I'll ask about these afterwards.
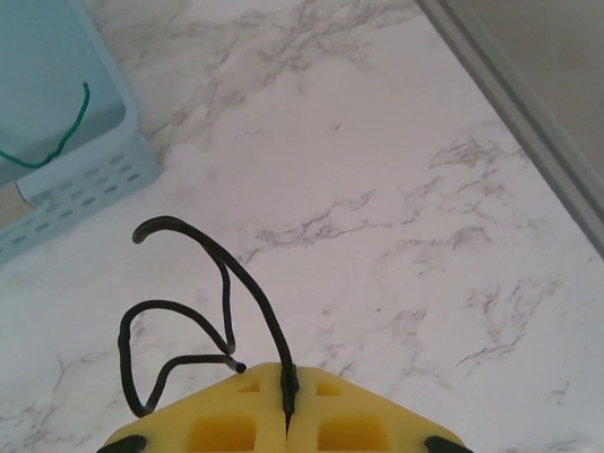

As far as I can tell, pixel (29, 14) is 12.1 inches from the camera.
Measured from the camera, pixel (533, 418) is 10.2 inches away.
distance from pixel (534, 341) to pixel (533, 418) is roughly 1.7 inches
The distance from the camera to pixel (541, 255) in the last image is 11.1 inches.
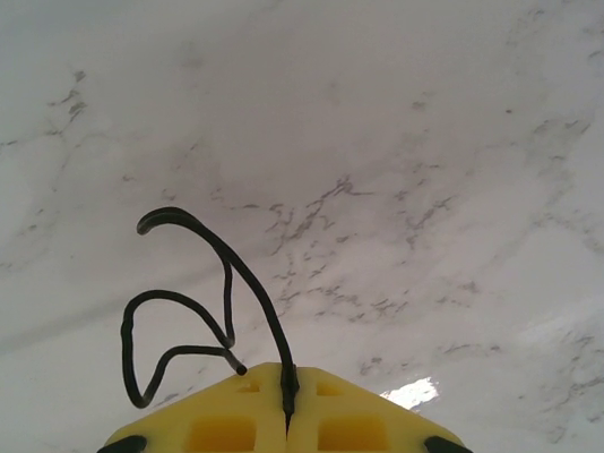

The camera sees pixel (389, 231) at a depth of 5.9 inches.
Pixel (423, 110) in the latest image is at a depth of 5.9 inches.
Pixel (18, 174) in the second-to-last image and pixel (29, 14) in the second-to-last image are 4.9 inches apart.
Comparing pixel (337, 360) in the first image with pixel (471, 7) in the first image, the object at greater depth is pixel (471, 7) in the first image.
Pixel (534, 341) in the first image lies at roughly 10.6 inches from the camera.
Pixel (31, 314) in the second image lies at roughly 5.6 inches from the camera.
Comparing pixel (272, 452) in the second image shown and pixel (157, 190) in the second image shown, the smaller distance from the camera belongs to pixel (272, 452) in the second image shown.
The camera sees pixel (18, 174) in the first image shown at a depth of 11.0 inches.
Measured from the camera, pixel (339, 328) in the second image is 6.0 inches away.
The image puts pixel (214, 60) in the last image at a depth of 5.6 inches.
